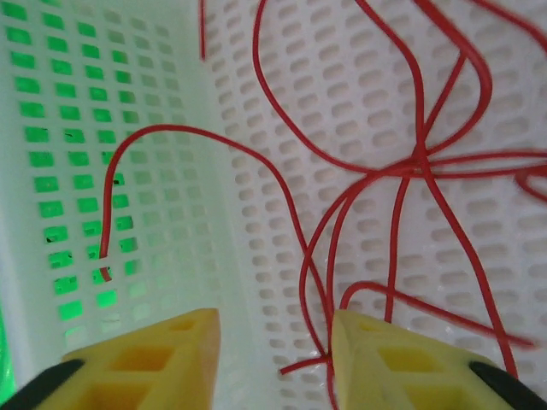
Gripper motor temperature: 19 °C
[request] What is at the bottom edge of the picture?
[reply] Two yellow gripper fingers with dark parts are at the bottom edge.
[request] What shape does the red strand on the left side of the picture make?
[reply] It bends over in a curved arch, like a hook.
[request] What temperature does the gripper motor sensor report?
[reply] 19 °C
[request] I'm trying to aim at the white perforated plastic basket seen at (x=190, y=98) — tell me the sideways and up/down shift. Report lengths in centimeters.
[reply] Left by 4.9cm; up by 4.1cm.
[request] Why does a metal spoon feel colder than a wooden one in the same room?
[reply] Metal conducts heat away from your hand faster than wood does.
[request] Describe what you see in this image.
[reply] Thin red cords or wires lie tangled in a white plastic basket full of small holes, with two yellow gripper fingers at the bottom and green showing through the holes on the left.
